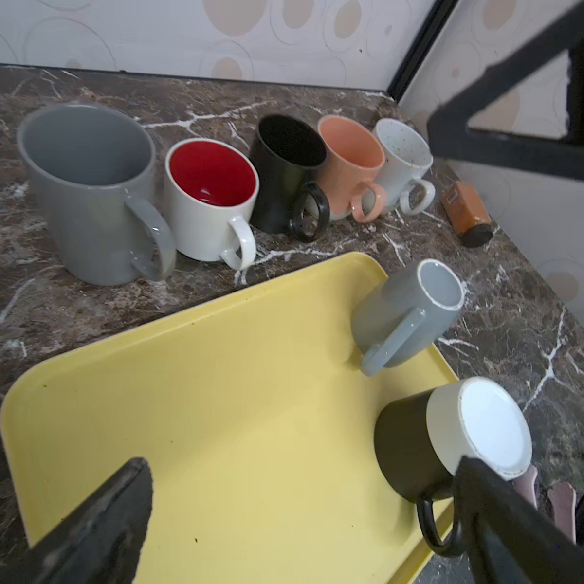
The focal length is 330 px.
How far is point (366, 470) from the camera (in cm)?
29.8
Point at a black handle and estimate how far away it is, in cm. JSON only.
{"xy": [310, 189], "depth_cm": 34.5}
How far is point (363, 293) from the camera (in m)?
0.40
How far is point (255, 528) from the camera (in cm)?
24.5
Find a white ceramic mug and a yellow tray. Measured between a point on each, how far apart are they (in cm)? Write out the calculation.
White ceramic mug: at (401, 179), depth ≈ 43.1 cm
Yellow tray: at (232, 392), depth ≈ 28.7 cm
Offset in the image plane ≈ 29.3 cm
Depth offset = 43.1 - 28.7 = 14.4 cm
Straight-line distance = √(offset in the image plane² + depth offset²) = √(29.3² + 14.4²) = 32.6 cm
